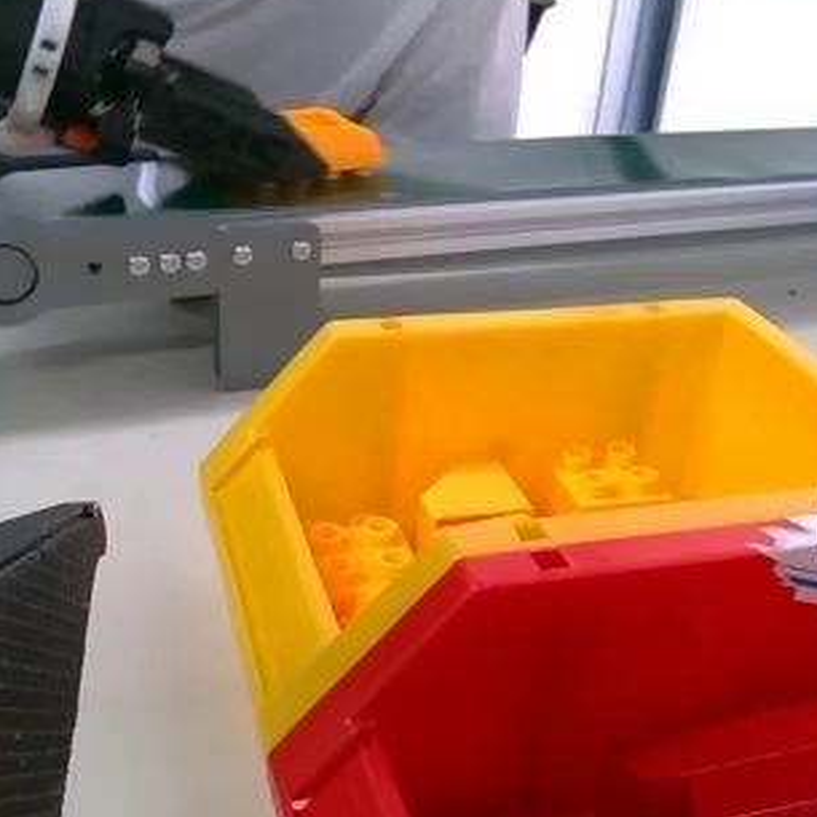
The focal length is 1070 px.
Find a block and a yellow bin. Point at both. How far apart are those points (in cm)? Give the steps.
Block: at (472, 491), depth ≈ 30.8 cm
Yellow bin: at (419, 443), depth ≈ 31.4 cm
Offset in the image plane ≈ 2.1 cm
Depth offset = 31.4 - 30.8 = 0.6 cm
Straight-line distance = sqrt(offset in the image plane^2 + depth offset^2) = sqrt(2.1^2 + 0.6^2) = 2.2 cm
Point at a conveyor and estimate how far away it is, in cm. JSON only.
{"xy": [49, 237], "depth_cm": 37.7}
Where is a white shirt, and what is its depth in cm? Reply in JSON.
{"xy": [384, 14], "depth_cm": 86.1}
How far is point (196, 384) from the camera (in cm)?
44.4
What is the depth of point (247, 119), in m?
0.433
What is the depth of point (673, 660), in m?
0.215
